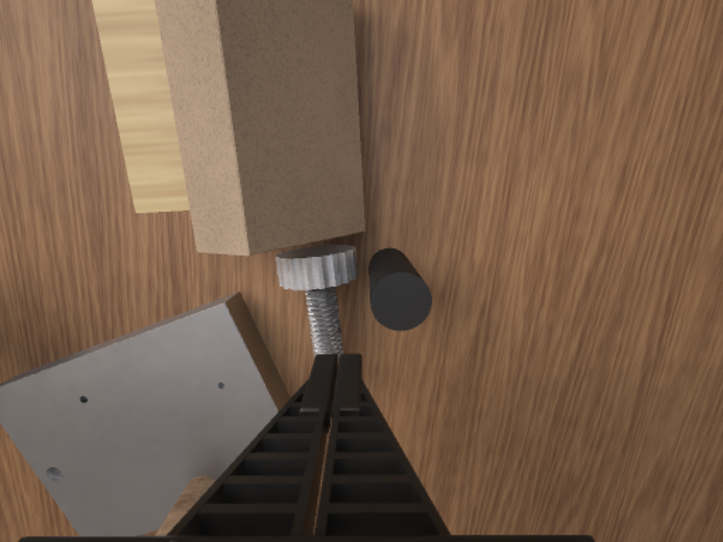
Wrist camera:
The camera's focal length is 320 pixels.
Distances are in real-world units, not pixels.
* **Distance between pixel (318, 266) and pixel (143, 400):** 16 cm
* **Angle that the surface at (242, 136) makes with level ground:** 57 deg
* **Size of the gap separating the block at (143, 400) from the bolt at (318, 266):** 3 cm
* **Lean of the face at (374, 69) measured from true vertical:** 90 deg
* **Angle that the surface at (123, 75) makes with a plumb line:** 90 deg
